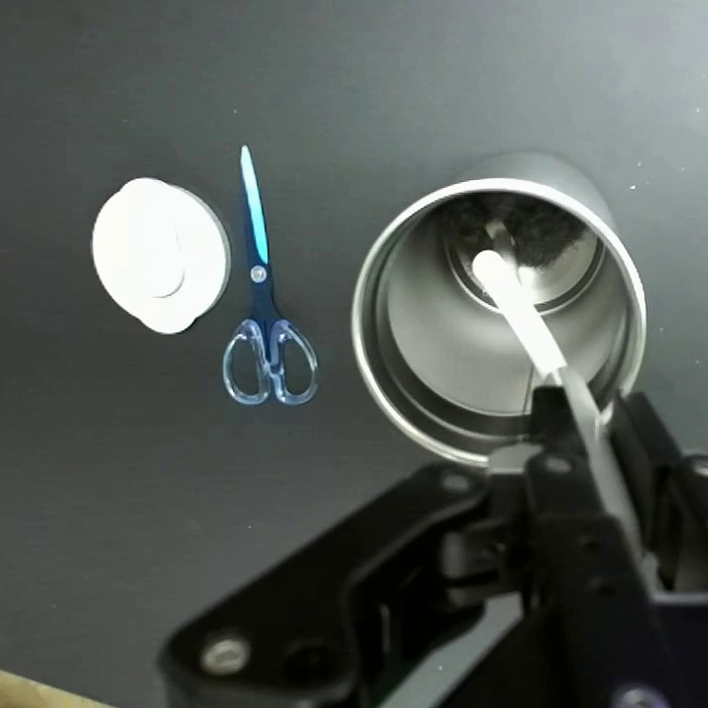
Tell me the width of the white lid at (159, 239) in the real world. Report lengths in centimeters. 8.8
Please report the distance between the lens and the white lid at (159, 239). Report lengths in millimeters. 442
